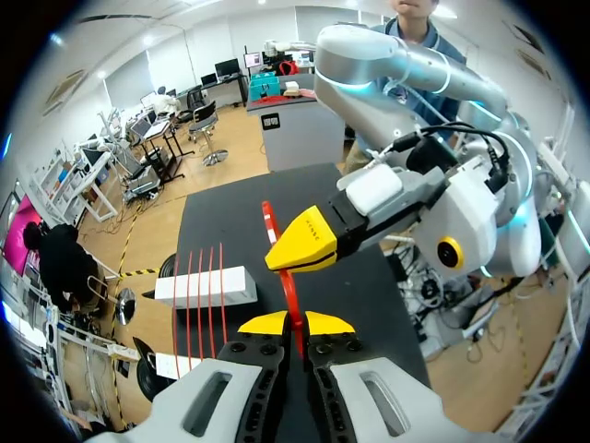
1. quick check: the point at (397, 224) or the black desk at (230, 217) closer to cam? Not visible? Then just say "can't see it".
The point at (397, 224).
